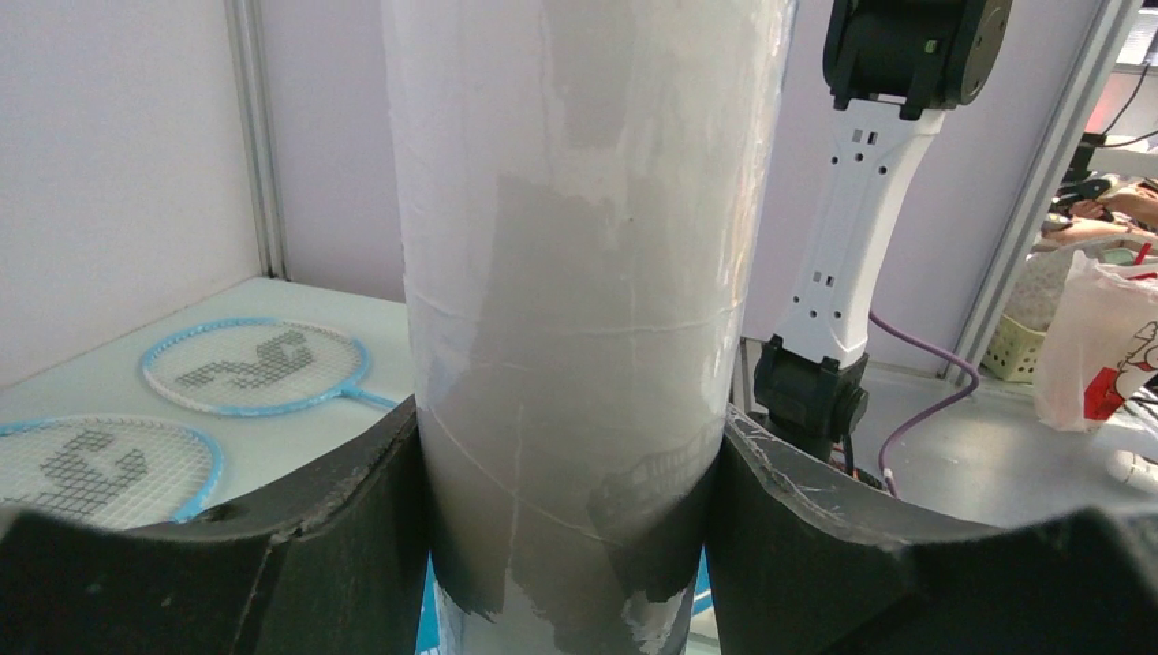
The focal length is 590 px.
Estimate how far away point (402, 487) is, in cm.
10.4
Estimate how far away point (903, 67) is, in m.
0.374
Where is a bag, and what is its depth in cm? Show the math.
Position in the image: (1099, 348)
Endpoints: (1086, 430), (1115, 266)
Apparent span = sqrt((1115 - 1086)^2 + (430 - 266)^2) = 167 px
Real span ≈ 19.2 cm
Depth = focal length * real span / apparent span = 590 * 19.2 / 167 = 67.8 cm
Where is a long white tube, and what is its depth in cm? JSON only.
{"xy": [585, 109], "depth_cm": 6.7}
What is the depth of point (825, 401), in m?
0.469
